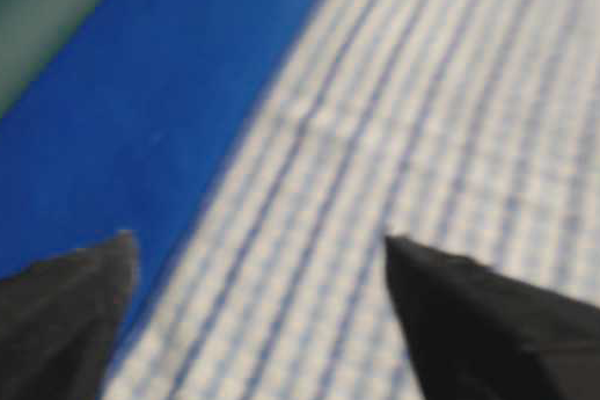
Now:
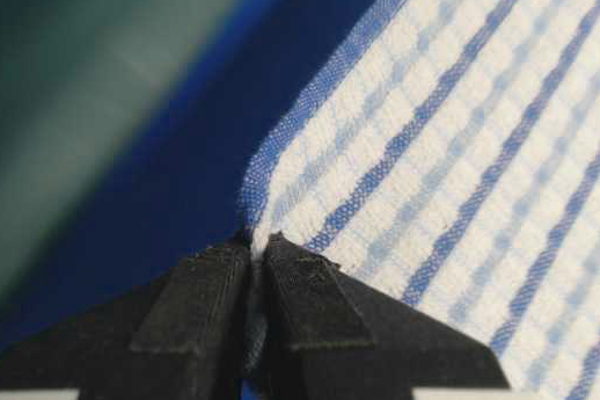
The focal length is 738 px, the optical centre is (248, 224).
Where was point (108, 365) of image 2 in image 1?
on the gripper
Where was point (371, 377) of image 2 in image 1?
on the gripper
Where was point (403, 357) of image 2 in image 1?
on the gripper
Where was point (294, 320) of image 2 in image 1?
on the gripper
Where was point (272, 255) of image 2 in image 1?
on the gripper
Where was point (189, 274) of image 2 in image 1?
on the gripper
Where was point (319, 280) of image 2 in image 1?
on the gripper
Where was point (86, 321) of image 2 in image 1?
on the gripper
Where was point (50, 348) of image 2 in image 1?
on the gripper
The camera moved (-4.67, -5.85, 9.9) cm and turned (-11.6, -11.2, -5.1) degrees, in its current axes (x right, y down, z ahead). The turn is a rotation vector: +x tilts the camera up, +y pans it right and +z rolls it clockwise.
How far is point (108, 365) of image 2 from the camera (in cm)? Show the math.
In image 1: it moves with the camera, so can't triangulate
Estimated depth ≈ 9.2 cm
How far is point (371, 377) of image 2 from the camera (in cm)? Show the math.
In image 1: it moves with the camera, so can't triangulate
Estimated depth ≈ 8.9 cm
